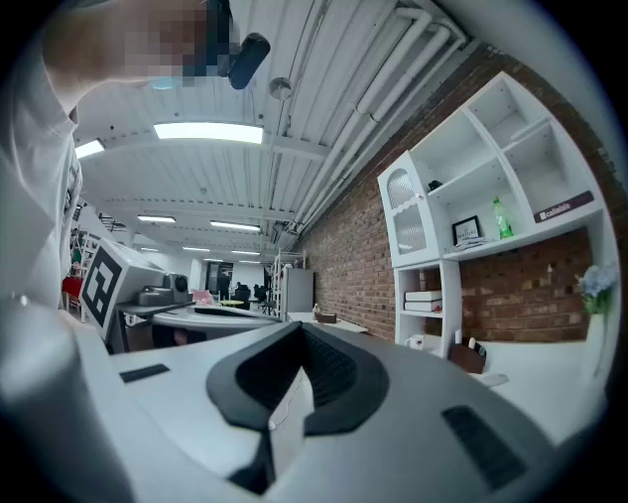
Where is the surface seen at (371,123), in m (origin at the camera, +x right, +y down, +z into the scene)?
(0.533, -1.139, 1.064)

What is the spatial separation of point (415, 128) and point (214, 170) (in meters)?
2.680

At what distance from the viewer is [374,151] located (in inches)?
56.48

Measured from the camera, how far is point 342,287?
6.355 feet

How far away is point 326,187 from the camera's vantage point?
6.540 feet

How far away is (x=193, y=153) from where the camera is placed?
5.043 ft

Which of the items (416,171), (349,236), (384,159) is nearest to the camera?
(416,171)

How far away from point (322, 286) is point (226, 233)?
9.917ft

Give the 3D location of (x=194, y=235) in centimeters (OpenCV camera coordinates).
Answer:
(-332.9, -45.0, 347.7)

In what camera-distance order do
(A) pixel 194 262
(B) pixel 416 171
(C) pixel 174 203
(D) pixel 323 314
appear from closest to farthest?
(B) pixel 416 171
(D) pixel 323 314
(C) pixel 174 203
(A) pixel 194 262

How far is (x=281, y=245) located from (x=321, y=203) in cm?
235.9

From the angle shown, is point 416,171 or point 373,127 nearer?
point 416,171

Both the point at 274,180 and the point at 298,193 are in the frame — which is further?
the point at 298,193

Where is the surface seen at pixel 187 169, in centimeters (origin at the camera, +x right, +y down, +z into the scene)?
(-206.4, -137.0, 178.7)

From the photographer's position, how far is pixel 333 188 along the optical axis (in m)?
2.042

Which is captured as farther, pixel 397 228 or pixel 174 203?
pixel 174 203

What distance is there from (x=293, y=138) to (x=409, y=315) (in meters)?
2.135

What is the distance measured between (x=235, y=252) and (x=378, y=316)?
393.1 centimetres

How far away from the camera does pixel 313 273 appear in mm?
2836

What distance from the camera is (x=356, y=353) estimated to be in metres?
0.065

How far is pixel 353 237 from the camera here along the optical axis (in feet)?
5.920

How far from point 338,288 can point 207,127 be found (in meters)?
2.412

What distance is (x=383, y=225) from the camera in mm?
1355
